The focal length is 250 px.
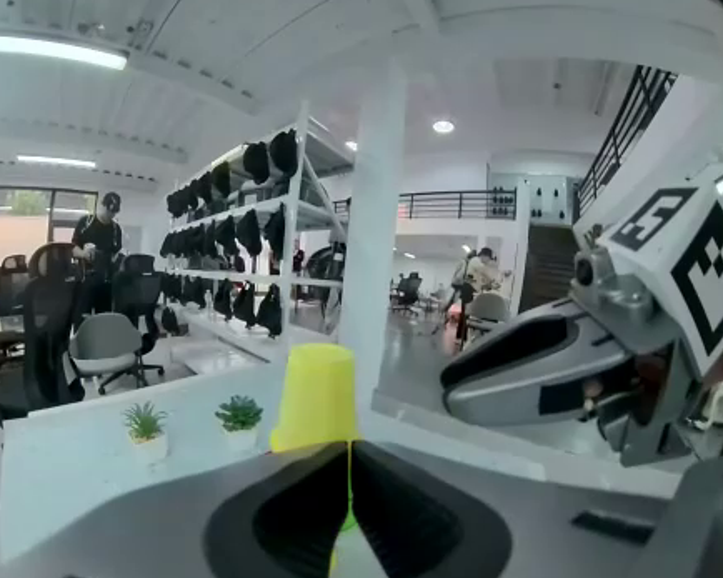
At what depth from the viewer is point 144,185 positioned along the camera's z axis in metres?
3.74

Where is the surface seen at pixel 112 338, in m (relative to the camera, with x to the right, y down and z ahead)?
(-1.441, 0.248, 1.048)

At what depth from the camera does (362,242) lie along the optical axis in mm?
1529

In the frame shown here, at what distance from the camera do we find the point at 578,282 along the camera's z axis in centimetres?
14.5

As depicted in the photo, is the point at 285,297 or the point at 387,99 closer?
the point at 285,297

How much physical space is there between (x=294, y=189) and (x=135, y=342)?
136.4cm

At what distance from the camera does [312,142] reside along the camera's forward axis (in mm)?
1396

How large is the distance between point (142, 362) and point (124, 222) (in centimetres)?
410.9

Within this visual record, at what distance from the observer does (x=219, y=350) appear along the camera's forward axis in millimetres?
2576

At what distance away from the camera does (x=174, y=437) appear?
31.3cm

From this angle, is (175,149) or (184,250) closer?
(184,250)

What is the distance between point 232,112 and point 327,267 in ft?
7.49

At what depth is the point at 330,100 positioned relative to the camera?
194.1 centimetres

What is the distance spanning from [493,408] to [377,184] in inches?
61.47

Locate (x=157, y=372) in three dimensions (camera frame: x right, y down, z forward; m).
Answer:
(-2.012, 0.777, 1.938)

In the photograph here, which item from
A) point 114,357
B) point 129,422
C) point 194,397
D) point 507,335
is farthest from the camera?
point 114,357

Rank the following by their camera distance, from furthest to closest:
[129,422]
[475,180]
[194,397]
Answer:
[475,180], [194,397], [129,422]

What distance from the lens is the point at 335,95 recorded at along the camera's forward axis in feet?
6.19

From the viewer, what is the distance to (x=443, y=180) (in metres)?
6.66

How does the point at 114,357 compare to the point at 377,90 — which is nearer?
the point at 114,357

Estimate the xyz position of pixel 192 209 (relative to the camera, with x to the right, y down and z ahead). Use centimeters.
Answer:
(-144.8, -73.2, 189.5)

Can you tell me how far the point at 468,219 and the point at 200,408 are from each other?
23.497ft

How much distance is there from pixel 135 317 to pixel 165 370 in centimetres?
76.2
